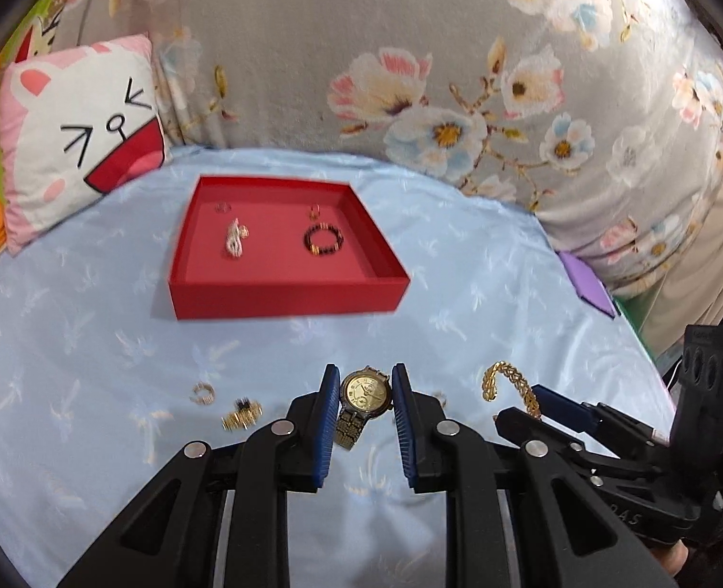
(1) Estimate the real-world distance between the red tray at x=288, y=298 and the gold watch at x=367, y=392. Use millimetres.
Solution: about 176 mm
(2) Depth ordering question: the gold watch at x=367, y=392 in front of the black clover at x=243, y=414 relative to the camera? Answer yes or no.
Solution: yes
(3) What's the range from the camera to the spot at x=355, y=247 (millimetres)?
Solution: about 416 mm
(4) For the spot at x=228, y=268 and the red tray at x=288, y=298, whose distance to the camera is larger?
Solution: the spot at x=228, y=268
